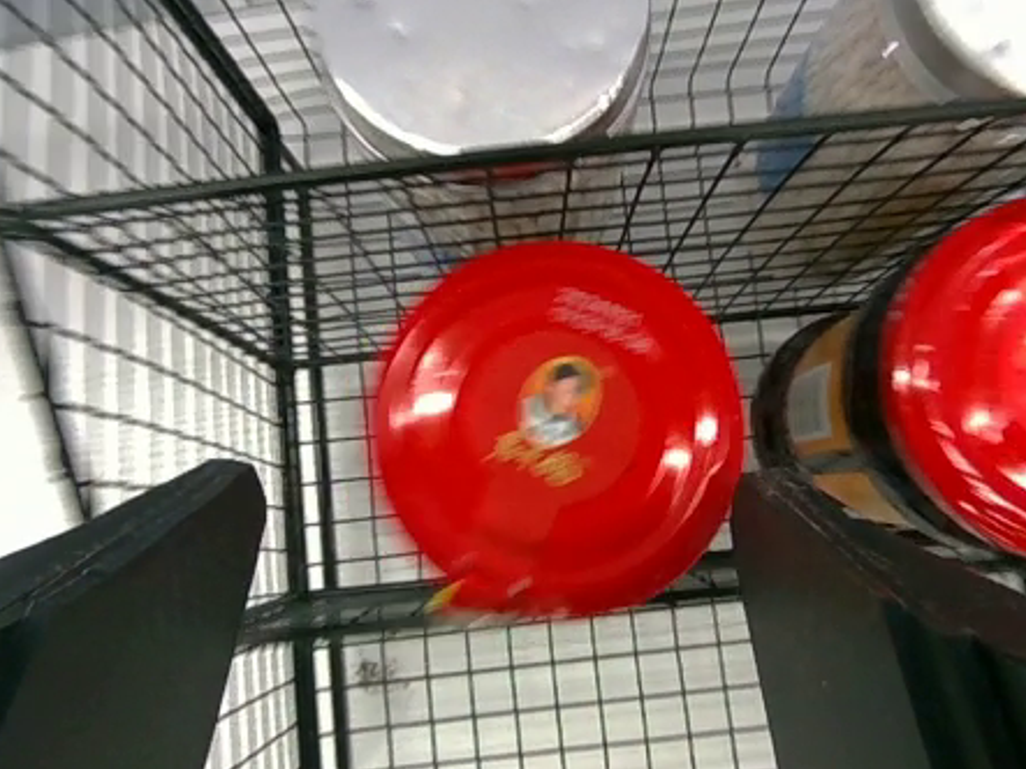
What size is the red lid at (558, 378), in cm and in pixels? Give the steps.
True size ≈ 6.3 cm
Endpoints: (558, 244), (558, 612)
Size in the image = 612 - 244 = 368 px
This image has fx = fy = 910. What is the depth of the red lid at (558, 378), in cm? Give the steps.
Distance from the camera = focal length * true size / size in the image = 910 * 6.3 / 368 = 15.6 cm
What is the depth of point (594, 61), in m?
0.142
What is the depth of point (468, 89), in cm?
14.1
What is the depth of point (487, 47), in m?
0.143
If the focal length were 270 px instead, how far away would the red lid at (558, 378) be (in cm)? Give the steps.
Distance from the camera = focal length * true size / size in the image = 270 * 6.3 / 368 = 4.6 cm
